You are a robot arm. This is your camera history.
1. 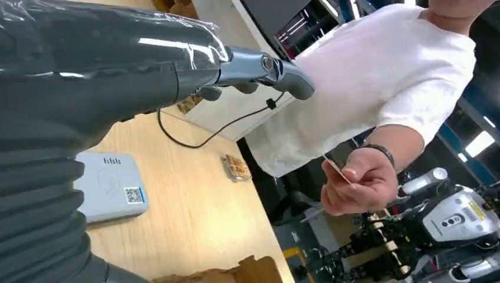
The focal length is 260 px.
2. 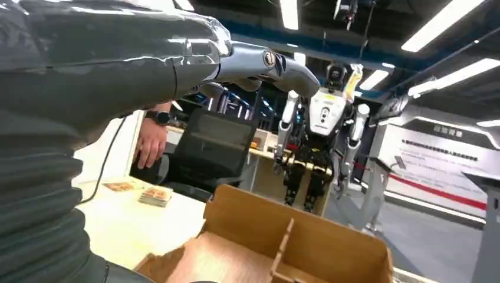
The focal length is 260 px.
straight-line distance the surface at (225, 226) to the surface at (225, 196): 37 mm.
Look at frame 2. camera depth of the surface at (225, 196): 300 mm.
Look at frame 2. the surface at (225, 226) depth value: 303 mm.
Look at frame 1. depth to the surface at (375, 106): 662 mm.
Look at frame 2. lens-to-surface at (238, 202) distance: 296 mm.
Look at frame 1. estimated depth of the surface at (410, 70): 616 mm.
